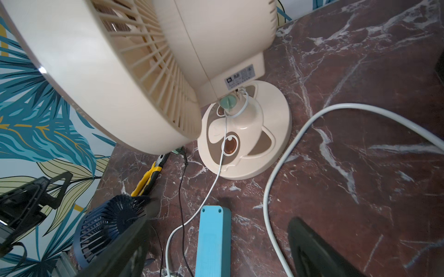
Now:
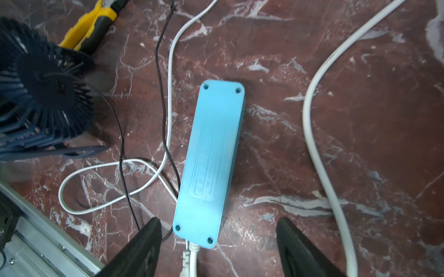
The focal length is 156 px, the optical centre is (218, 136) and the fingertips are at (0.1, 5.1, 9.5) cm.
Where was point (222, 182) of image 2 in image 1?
out of view
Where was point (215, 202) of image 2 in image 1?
out of view
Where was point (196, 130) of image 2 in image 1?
[200, 241]
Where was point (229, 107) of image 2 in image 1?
[216, 223]
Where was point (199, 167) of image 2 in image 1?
[203, 269]
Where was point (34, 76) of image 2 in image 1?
[122, 222]
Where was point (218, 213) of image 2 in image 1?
out of view
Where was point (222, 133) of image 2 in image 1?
[214, 242]
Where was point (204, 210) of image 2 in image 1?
out of view
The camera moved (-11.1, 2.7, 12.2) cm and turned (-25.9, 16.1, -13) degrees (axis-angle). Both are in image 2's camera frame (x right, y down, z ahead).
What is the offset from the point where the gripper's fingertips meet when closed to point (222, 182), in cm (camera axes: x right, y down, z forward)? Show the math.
Match in image 1: out of view, so can't triangulate
Estimated depth ≈ 15.9 cm
Right of the camera ≈ 0.4 cm
Down from the camera ≈ 4.5 cm
From the fingertips = (right, down, depth) - fingertips = (0.4, 4.5, 15.9) - (0.1, 5.1, 9.5) = (0.3, -0.6, 6.4) cm
Between the fingers? no
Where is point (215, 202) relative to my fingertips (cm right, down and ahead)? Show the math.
Match in image 1: out of view, so can't triangulate
Estimated depth ≈ 15.8 cm
Right of the camera ≈ -0.2 cm
Down from the camera ≈ 6.2 cm
From the fingertips = (right, down, depth) - fingertips = (-0.2, 6.2, 15.8) - (0.1, 5.1, 9.5) = (-0.3, 1.1, 6.3) cm
Between the fingers? no
